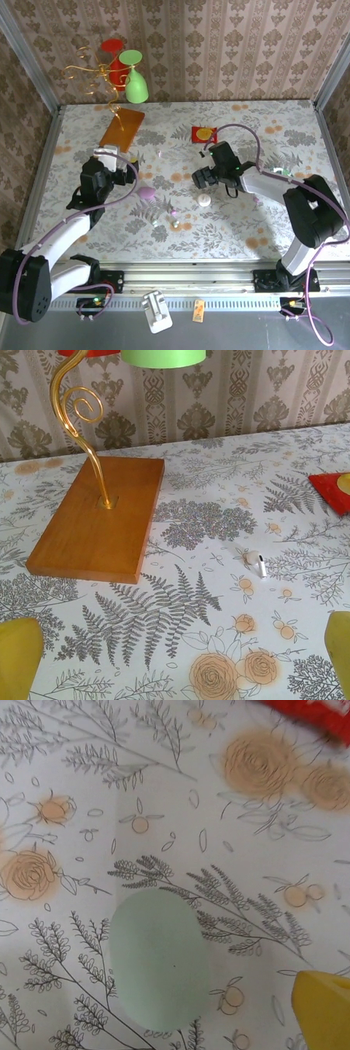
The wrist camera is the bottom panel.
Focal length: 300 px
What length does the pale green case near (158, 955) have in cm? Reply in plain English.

6.9 cm or so.

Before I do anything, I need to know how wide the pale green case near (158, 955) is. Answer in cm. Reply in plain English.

roughly 4.7 cm

